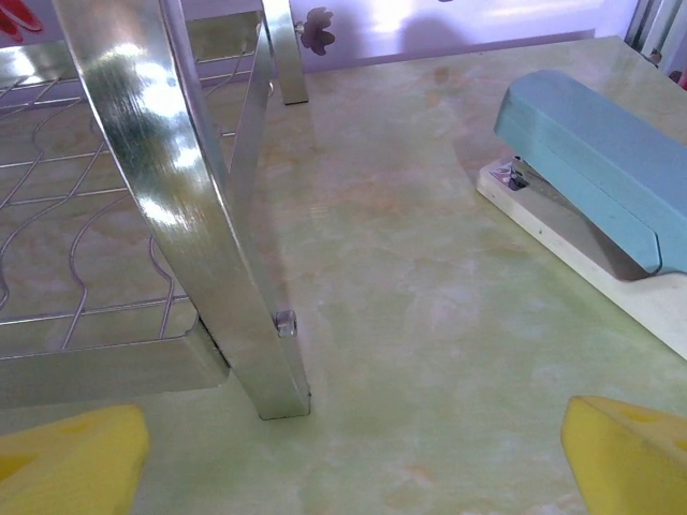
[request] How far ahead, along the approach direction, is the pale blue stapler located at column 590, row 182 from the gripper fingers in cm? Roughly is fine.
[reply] 10
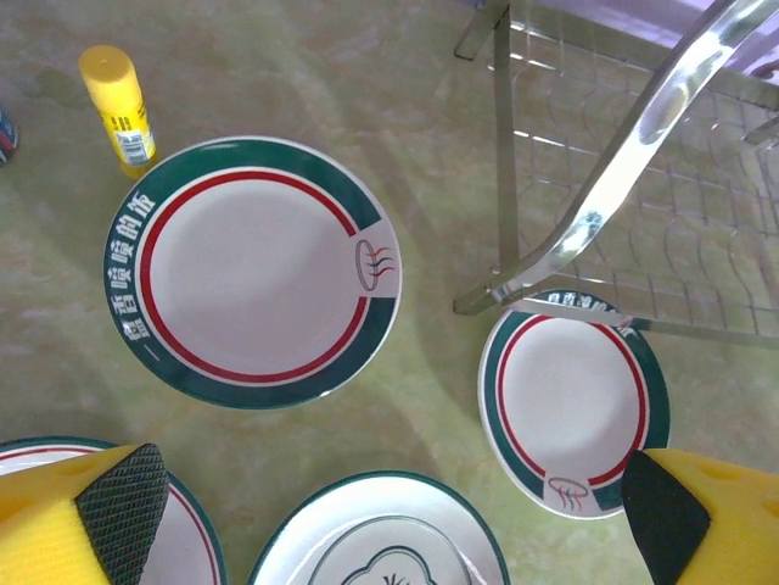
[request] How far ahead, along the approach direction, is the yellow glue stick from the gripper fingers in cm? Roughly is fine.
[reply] 21
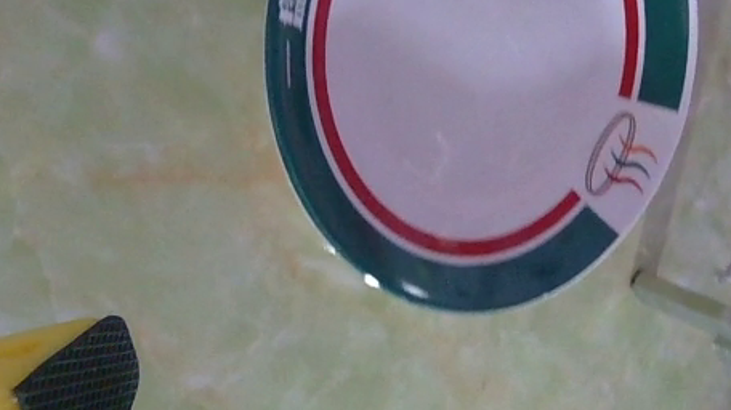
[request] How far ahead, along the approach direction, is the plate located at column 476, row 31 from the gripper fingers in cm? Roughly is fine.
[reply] 16
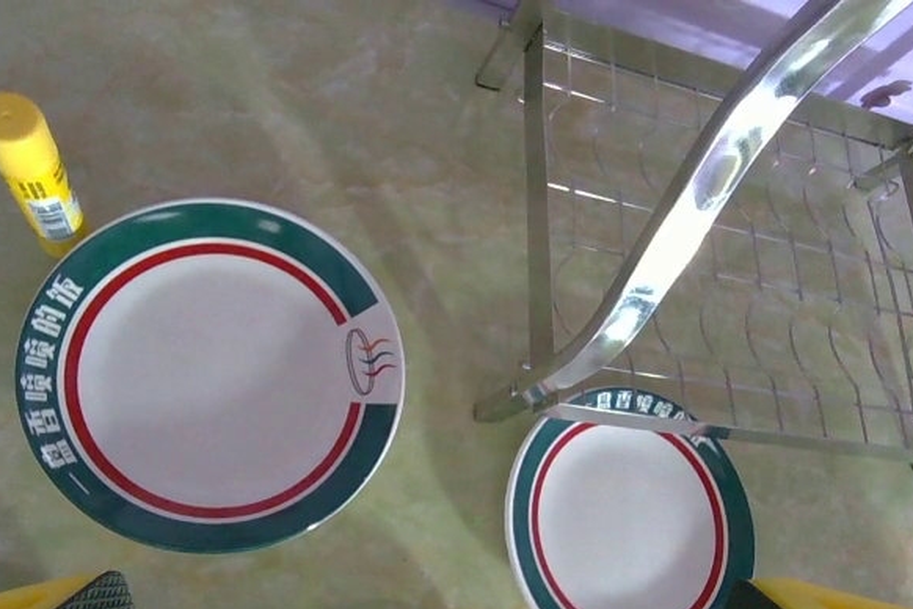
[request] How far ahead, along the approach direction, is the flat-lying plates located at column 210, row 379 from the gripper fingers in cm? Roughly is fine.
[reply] 23
